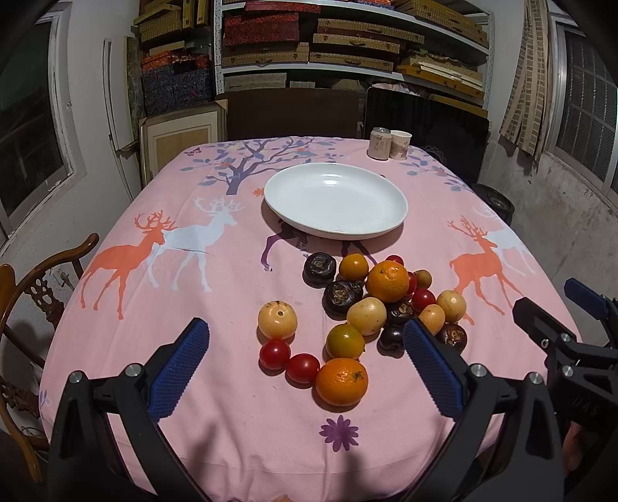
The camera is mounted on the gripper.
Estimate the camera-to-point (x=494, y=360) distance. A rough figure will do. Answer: 202 mm.
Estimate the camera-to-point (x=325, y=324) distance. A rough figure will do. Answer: 255 mm.
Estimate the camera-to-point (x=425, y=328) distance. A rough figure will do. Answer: 92 mm.
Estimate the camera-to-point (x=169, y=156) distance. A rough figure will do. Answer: 1296 mm.
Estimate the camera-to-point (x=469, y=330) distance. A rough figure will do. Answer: 239 mm.
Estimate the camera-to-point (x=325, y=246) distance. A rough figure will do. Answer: 351 mm.
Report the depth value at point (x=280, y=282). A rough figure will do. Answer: 297 mm.
